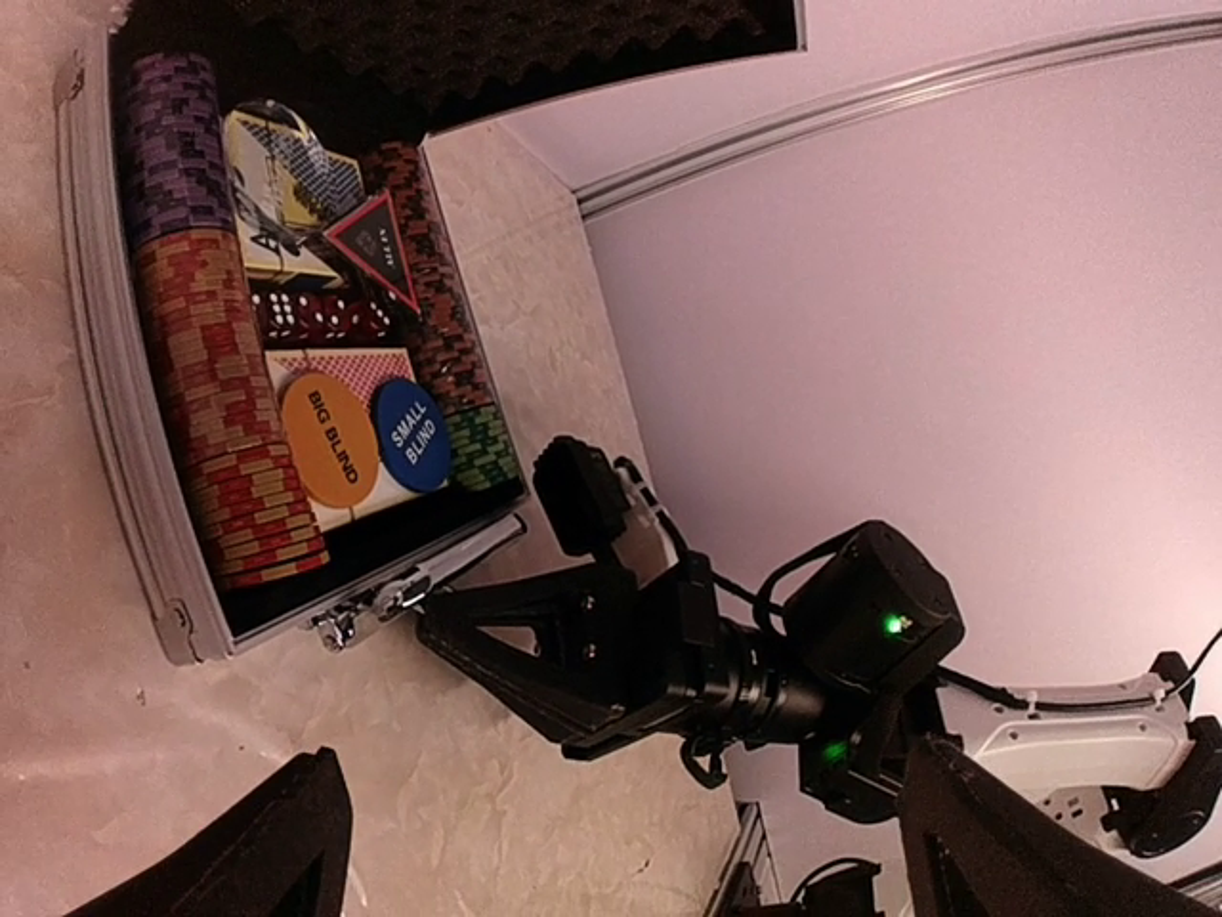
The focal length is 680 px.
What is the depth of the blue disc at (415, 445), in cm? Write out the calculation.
Actual size ≈ 4.5 cm
Opposite edges: (399, 379), (426, 491)
Apparent size = sqrt((426 - 399)^2 + (491 - 379)^2) = 115 px
Distance from the camera = focal length * actual size / apparent size = 680 * 4.5 / 115 = 26.6 cm
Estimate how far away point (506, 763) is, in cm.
30.1
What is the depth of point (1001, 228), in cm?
62.3
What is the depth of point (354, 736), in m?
0.219
